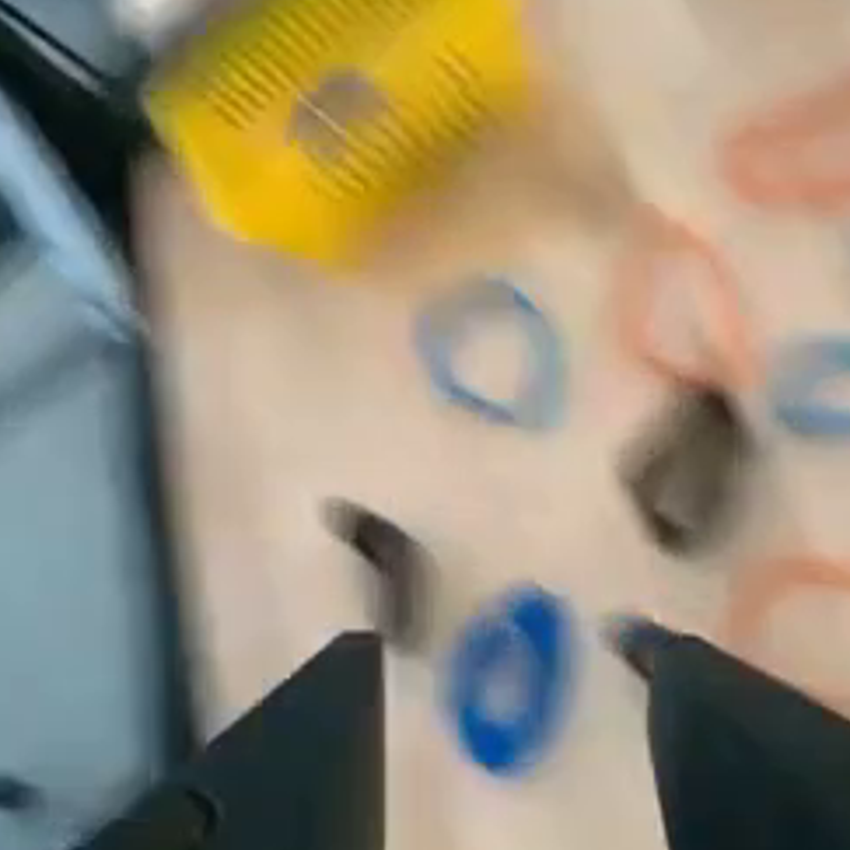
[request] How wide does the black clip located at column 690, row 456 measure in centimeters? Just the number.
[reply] 4.5
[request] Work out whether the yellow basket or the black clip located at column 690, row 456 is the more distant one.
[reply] yellow basket
